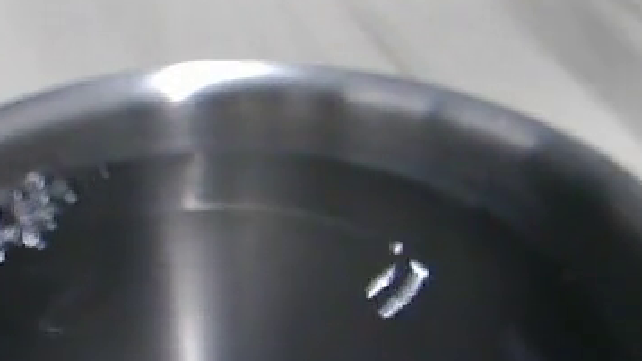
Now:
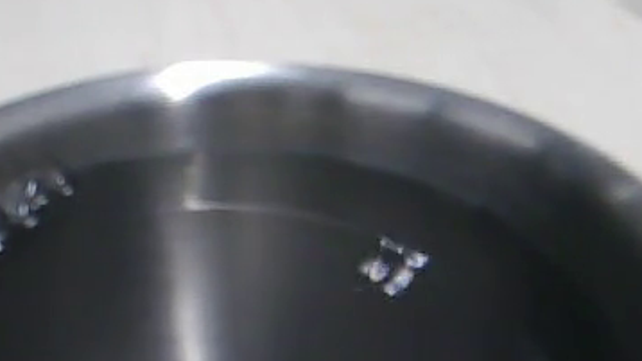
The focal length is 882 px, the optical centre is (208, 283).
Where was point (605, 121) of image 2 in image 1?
[602, 120]
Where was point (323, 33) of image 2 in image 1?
[321, 32]
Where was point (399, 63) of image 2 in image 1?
[396, 62]
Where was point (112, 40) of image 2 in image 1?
[109, 39]
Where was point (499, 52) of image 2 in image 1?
[496, 52]
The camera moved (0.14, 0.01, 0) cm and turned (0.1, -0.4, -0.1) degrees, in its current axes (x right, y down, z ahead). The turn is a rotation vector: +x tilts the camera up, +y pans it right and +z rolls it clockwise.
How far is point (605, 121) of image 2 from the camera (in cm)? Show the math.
In image 1: (602, 120)
Lens distortion: small
With the camera's turn undone = (602, 120) rotated by (-0.1, 0.4, 0.1) degrees = (610, 122)
Disparity in x = 610 − 605 = 5 px, too small to triangulate
Estimated depth ≈ 25.2 cm
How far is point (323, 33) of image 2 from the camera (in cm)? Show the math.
In image 1: (321, 32)
Lens distortion: small
With the camera's turn undone = (321, 32) rotated by (-0.1, 0.4, 0.1) degrees = (328, 34)
Disparity in x = 328 − 323 = 5 px, too small to triangulate
Estimated depth ≈ 29.2 cm
